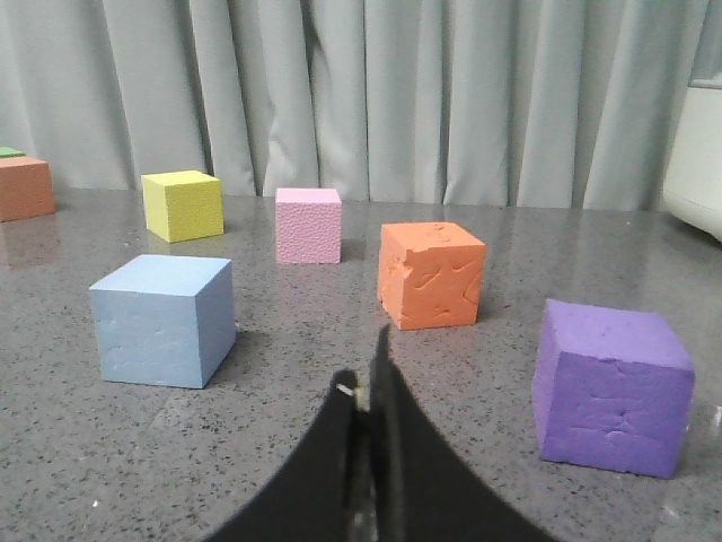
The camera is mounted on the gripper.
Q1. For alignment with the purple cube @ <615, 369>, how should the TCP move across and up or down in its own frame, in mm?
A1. right: 110 mm, down: 62 mm

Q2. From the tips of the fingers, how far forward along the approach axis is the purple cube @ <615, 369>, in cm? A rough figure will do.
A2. 12 cm

